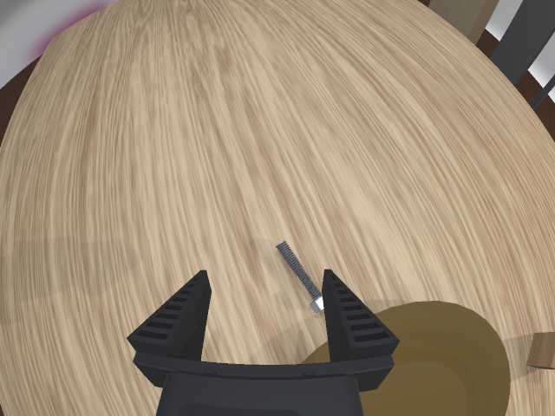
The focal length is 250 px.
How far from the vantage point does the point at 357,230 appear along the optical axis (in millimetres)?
217

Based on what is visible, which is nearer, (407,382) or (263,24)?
(407,382)

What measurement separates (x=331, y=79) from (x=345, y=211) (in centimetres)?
18.3

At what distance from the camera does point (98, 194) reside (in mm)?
235

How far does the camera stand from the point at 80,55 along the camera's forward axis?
1.210 ft

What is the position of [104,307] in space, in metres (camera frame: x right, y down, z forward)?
(-0.168, 0.096, 0.191)

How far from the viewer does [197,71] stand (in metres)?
0.303

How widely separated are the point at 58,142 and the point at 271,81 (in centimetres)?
33.2

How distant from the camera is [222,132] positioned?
26.0 centimetres

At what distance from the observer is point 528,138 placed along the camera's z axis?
26.8 cm

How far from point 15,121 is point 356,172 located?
67.5 cm

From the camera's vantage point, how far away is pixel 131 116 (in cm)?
27.7

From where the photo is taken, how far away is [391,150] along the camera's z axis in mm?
250

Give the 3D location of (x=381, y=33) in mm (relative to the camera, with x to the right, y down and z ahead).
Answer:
(186, -313, 348)

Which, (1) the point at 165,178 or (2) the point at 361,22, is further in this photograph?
(2) the point at 361,22

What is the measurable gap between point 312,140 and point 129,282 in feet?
0.757
